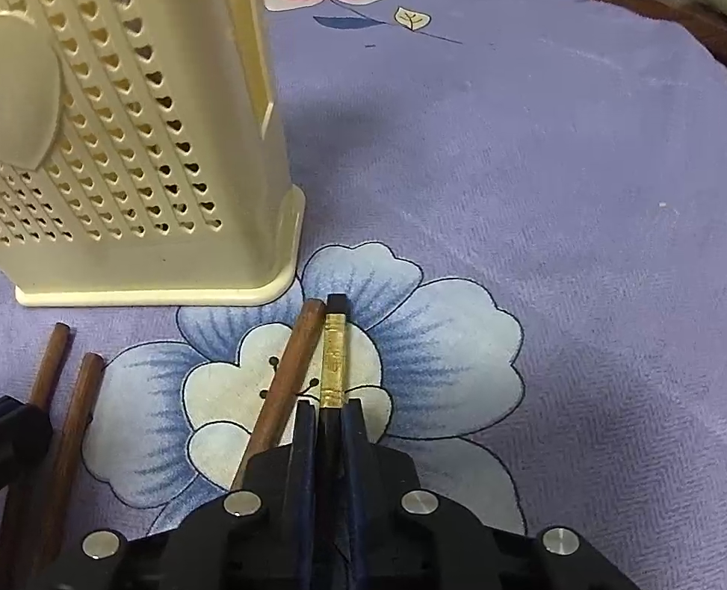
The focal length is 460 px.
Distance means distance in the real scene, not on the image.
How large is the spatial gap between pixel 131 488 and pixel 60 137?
10.5 centimetres

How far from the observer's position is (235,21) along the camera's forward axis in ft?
0.323

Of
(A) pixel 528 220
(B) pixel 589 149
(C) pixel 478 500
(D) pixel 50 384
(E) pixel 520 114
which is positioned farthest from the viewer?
(E) pixel 520 114

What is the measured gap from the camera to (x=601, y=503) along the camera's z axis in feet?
0.347

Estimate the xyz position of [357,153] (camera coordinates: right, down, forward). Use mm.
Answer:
(-2, -66, 207)

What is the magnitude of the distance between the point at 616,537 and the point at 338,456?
0.269 feet

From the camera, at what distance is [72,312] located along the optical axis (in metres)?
0.161

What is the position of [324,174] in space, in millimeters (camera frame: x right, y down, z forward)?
(-17, -54, 199)

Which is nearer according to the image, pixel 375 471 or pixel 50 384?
pixel 375 471

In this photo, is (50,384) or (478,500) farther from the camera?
(50,384)

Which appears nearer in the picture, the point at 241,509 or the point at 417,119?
the point at 241,509

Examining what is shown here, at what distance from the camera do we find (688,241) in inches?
6.20

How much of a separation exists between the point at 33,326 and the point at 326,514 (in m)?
0.144

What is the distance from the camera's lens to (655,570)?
0.090m

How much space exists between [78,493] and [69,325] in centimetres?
7.1

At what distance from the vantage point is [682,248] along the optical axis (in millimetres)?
156

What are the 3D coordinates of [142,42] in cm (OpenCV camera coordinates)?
(-4.7, -5.5, 8.1)

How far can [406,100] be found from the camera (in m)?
0.234

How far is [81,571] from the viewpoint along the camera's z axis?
5.1 cm

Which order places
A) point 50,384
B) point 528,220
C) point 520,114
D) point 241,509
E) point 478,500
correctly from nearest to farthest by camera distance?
point 241,509, point 478,500, point 50,384, point 528,220, point 520,114

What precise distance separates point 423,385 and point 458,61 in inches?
8.70

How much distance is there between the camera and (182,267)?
0.147 meters

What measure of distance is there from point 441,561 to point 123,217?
126 millimetres
